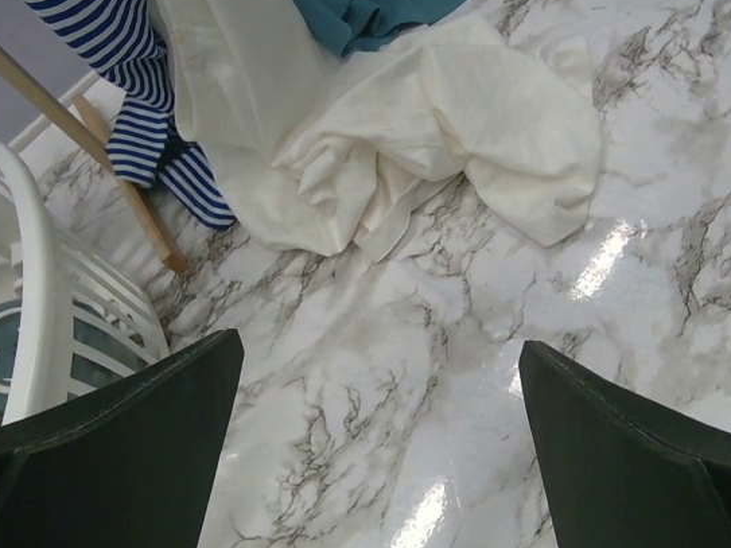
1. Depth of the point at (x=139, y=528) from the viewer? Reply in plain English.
Roughly 0.097 m.
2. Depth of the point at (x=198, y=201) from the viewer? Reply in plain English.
Roughly 0.480 m.
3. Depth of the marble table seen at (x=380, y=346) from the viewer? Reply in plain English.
Roughly 0.374 m.
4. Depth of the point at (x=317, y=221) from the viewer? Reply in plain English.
Roughly 0.407 m.
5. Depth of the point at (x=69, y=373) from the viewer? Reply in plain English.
Roughly 0.271 m.
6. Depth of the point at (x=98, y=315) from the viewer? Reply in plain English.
Roughly 0.330 m.
